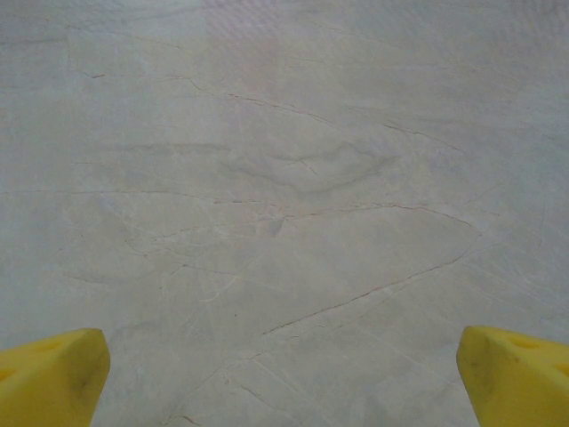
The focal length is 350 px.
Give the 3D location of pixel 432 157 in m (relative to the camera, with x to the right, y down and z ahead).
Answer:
(0.089, -0.033, 0.203)

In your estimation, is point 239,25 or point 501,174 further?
point 239,25

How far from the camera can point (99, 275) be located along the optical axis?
15.5 centimetres

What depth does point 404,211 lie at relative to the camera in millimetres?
180

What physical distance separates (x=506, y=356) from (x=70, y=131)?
0.236 meters

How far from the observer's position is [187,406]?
0.413 ft

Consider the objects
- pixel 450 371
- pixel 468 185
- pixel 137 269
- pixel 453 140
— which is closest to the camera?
pixel 450 371

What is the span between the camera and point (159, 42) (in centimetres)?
27.1

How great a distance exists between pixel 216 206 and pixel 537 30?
317 millimetres

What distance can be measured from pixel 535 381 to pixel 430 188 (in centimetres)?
13.5

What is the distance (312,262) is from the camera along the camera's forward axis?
16.1 centimetres

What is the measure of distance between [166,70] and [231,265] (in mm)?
165

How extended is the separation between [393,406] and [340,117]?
16.2cm

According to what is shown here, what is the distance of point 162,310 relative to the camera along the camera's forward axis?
14.6 centimetres

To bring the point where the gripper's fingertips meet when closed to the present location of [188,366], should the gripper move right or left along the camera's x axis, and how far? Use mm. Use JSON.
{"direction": "left", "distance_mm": 36}

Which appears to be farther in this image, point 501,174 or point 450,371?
point 501,174

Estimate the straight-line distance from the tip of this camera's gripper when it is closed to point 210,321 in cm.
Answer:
6.0

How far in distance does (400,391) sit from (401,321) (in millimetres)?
27

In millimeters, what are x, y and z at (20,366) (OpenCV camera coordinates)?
(-53, 31, 71)

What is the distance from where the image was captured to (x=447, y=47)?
27.6 centimetres

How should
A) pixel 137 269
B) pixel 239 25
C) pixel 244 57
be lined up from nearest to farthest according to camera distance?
pixel 137 269
pixel 244 57
pixel 239 25

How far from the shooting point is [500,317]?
0.485 ft

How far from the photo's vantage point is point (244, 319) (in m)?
0.145

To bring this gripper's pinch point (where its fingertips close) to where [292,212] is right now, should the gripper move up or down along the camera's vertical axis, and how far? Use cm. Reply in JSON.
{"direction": "up", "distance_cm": 3.6}

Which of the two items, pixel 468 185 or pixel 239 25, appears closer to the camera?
pixel 468 185

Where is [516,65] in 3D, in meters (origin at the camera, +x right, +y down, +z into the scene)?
(0.180, -0.114, 0.263)

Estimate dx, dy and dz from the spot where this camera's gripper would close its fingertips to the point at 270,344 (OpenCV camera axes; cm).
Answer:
(-0.4, 1.7, 4.7)
